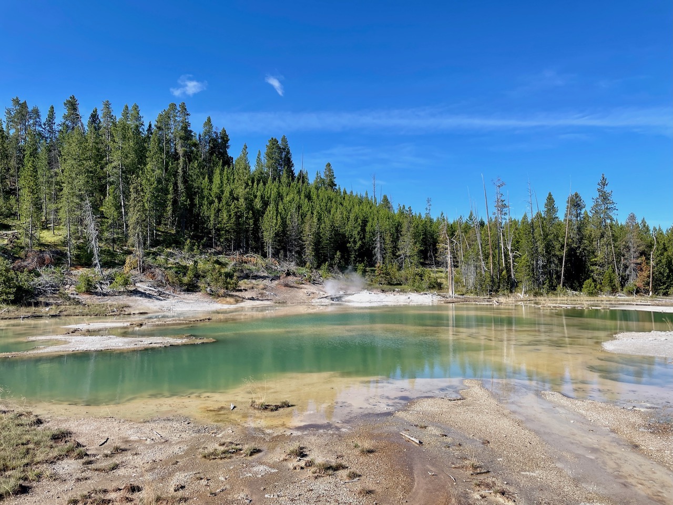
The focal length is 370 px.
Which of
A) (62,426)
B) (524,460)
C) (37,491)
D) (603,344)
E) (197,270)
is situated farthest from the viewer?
(197,270)

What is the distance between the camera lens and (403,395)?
45.1 feet

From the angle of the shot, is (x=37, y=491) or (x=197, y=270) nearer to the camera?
(x=37, y=491)

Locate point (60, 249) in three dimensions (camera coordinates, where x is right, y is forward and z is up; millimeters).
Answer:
(-39091, 52594, 410)

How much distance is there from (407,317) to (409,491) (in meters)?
34.4

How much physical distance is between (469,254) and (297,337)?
185ft

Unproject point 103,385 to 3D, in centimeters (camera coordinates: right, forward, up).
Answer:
(-965, 1538, -550)

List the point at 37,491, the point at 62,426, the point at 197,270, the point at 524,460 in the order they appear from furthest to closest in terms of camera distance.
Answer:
the point at 197,270 > the point at 62,426 > the point at 524,460 > the point at 37,491

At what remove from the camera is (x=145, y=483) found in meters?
7.18

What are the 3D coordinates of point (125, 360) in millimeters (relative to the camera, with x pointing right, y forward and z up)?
(-11200, 19734, -5747)

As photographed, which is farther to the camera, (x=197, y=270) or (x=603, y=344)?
(x=197, y=270)

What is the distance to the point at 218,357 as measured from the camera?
67.8 ft

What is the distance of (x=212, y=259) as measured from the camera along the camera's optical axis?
202ft

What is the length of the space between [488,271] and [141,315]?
193ft

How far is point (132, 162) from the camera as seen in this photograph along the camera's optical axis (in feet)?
225

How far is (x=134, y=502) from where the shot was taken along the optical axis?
6500mm

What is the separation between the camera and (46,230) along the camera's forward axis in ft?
196

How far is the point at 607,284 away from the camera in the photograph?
6256 cm

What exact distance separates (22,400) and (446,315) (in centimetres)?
3740

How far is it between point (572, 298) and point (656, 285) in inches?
627

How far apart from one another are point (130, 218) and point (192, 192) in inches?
930

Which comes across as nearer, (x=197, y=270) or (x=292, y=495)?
(x=292, y=495)

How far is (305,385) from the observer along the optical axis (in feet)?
50.0
